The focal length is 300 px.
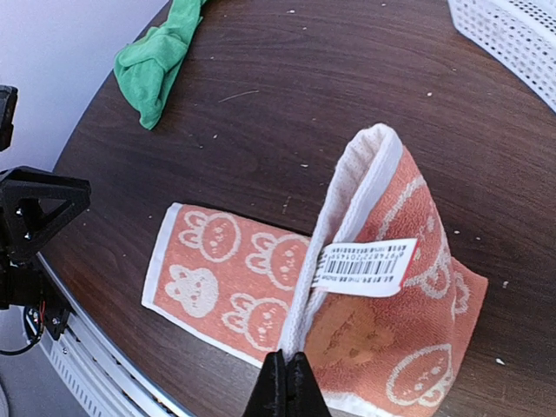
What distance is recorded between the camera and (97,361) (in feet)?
0.977

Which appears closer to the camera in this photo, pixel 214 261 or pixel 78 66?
pixel 214 261

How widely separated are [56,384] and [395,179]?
0.527m

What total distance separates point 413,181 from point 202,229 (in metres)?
0.232

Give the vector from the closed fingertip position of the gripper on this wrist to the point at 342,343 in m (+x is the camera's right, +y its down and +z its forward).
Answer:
(0.024, 0.003, 0.022)

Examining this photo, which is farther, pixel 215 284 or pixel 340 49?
pixel 340 49

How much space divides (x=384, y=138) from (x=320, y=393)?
0.089 m

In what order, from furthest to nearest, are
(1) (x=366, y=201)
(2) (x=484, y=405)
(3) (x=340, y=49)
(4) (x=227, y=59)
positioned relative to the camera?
1. (4) (x=227, y=59)
2. (3) (x=340, y=49)
3. (2) (x=484, y=405)
4. (1) (x=366, y=201)

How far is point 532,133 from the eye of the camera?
0.227 metres

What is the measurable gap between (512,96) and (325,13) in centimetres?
27.7

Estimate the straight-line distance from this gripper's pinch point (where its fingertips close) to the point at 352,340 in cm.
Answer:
3.6

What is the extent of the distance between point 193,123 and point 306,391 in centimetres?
35.7

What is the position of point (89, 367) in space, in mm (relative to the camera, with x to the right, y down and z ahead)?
(-262, 218, 298)

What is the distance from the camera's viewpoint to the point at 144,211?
34.2 cm

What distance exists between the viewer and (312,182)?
11.27 inches

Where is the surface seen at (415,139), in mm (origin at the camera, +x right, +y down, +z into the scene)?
(132, -67, 266)

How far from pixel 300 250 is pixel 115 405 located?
309 mm

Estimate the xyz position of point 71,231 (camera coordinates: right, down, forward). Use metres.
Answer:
(-0.334, 0.039, 0.384)

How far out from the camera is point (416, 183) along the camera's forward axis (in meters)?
0.109

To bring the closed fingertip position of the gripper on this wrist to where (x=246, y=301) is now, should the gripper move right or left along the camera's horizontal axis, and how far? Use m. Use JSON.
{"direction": "left", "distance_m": 0.035}

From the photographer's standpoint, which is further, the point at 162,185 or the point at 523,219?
the point at 162,185

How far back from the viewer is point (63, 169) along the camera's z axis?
0.446 metres

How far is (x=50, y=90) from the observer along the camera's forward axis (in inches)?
17.11

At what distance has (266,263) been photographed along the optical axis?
266 mm

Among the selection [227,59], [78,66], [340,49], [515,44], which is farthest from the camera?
[78,66]

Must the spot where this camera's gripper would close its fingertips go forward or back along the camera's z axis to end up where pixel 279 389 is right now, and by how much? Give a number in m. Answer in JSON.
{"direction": "back", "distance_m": 0.024}

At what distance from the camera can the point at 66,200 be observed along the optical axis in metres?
0.197
